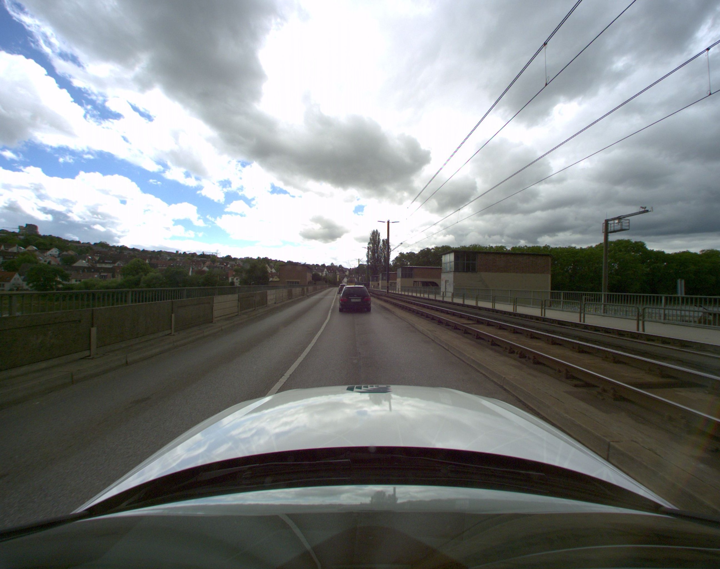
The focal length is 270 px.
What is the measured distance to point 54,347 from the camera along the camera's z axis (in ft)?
14.5

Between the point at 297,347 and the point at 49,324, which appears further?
the point at 297,347

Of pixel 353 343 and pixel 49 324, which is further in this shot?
pixel 353 343

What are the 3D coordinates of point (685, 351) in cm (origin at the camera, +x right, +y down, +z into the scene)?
(662, 140, 556)

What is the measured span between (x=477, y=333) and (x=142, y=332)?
814cm

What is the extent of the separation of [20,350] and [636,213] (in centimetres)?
4401

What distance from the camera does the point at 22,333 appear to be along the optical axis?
13.2 ft

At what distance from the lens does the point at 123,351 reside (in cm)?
555

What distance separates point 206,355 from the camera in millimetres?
5992

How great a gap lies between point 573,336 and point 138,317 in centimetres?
1039

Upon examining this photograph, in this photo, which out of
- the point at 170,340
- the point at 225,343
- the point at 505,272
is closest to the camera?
the point at 170,340

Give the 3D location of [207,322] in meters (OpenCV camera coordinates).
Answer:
(-5.22, 1.29, 8.93)

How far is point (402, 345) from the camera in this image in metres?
6.83

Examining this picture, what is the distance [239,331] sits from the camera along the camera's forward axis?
8867 millimetres

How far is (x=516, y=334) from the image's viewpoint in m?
7.71

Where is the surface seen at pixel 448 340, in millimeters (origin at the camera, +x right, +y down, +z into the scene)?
(2009, 1366, 6500)

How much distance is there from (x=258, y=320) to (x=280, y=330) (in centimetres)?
293

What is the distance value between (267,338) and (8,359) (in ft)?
14.8

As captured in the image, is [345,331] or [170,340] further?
[345,331]

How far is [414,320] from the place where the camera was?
9.87 m

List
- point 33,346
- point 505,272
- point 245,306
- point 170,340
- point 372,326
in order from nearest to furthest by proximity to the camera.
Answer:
1. point 33,346
2. point 170,340
3. point 372,326
4. point 245,306
5. point 505,272

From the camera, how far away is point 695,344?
6562mm

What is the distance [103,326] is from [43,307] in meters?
1.64
